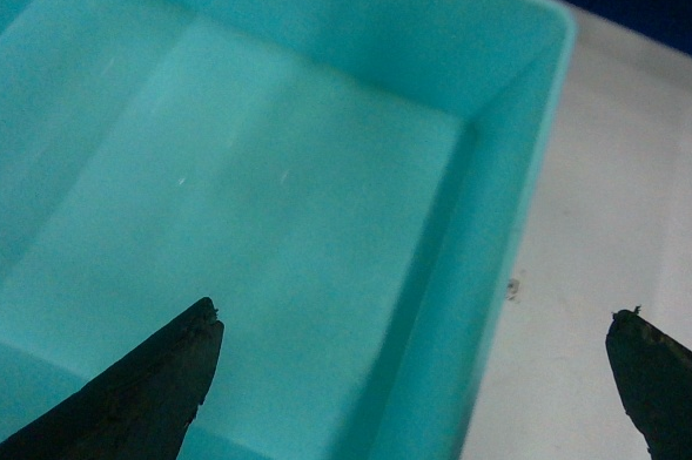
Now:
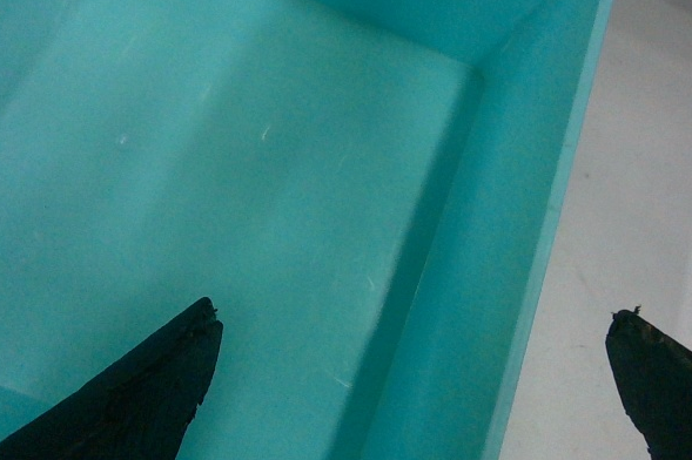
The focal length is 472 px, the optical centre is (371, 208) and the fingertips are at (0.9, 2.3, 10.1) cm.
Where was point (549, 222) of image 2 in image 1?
[514, 240]
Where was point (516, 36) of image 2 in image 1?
[501, 99]
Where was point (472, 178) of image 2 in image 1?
[467, 213]
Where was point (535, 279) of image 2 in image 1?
[501, 285]
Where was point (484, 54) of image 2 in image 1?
[477, 112]
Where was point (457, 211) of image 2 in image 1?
[454, 239]
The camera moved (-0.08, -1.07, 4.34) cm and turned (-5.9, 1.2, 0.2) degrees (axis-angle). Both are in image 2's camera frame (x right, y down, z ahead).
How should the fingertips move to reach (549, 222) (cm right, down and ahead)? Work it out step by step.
Same point in image 1: (514, 240)
Lens distortion: small
Without the rotation = (514, 240) rotated by (5.9, -1.2, -0.2) degrees = (503, 191)
Disparity in x = 503 - 549 = -46 px
Pixels from centre = 503 - 371 = 132 px
Depth = (focal length · move right - pixels from centre · move ahead) / disparity = (472 · (-0.08) - 132 · 4.34) / (-46) = (-37.76 - 572.88) / (-46) = -610.64 / (-46) = 13.3 cm
Right of the camera = (x - centre x) · depth / focal length = (549 - 371) · 13.3 / 472 = 5.0 cm
Down from the camera = (y - centre y) · depth / focal length = (222 - 208) · 13.3 / 472 = 0.4 cm
From the fingertips = (right, down, depth) - fingertips = (5.0, 0.4, 13.3) - (0.9, 2.3, 10.1) = (4.1, -1.9, 3.2) cm
Would closing now pinch that exact spot? no
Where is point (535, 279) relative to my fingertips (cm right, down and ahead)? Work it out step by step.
Same point in image 1: (501, 285)
Lens distortion: small
Without the rotation = (501, 285) rotated by (5.9, -1.2, -0.2) degrees = (489, 235)
Disparity in x = 489 - 535 = -46 px
Pixels from centre = 489 - 371 = 118 px
Depth = (focal length · move right - pixels from centre · move ahead) / disparity = (472 · (-0.08) - 118 · 4.34) / (-46) = (-37.76 - 512.12) / (-46) = -549.88 / (-46) = 12.0 cm
Right of the camera = (x - centre x) · depth / focal length = (535 - 371) · 12.0 / 472 = 4.2 cm
Down from the camera = (y - centre y) · depth / focal length = (279 - 208) · 12.0 / 472 = 1.8 cm
From the fingertips = (right, down, depth) - fingertips = (4.2, 1.8, 12.0) - (0.9, 2.3, 10.1) = (3.3, -0.5, 1.9) cm
Would closing now pinch that exact spot? no
